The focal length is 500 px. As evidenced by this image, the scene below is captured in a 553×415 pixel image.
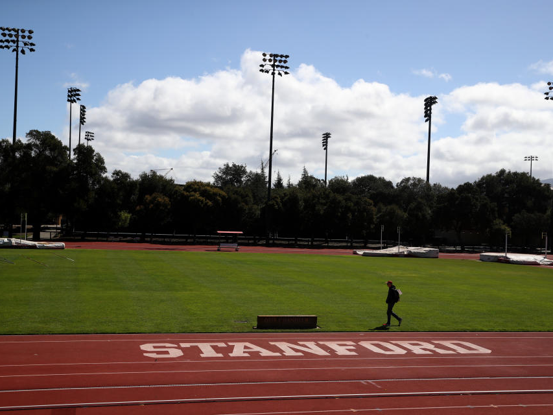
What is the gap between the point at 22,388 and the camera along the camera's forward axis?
41.3ft

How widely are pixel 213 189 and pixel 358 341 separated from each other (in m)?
60.7

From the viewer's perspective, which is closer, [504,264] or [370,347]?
[370,347]

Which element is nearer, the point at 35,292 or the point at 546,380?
the point at 546,380

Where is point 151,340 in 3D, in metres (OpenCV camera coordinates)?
(-4.49, 4.76, 17.84)

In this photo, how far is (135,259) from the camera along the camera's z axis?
140ft

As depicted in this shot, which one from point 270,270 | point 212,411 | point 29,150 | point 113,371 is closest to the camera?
point 212,411

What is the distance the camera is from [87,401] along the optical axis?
38.7ft

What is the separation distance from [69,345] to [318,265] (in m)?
30.1

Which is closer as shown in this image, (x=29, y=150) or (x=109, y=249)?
(x=109, y=249)

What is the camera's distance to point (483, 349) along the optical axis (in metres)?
18.1

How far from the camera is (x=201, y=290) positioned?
2859cm

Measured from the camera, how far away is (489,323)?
73.9 ft

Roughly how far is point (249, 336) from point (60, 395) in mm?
7873

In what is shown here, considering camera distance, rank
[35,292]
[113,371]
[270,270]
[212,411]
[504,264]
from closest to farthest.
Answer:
[212,411] → [113,371] → [35,292] → [270,270] → [504,264]

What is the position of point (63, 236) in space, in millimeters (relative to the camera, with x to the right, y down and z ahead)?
(-31879, 4319, 74356)

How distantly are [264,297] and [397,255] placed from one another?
37.0 meters

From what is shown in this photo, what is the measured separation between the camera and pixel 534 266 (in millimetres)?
53595

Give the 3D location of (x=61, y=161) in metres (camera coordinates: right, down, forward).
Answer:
(-29.05, -6.18, 67.35)

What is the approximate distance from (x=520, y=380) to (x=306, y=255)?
43168 mm

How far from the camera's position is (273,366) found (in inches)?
596

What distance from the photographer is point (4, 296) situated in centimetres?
2442

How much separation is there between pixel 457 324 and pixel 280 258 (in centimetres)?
2992
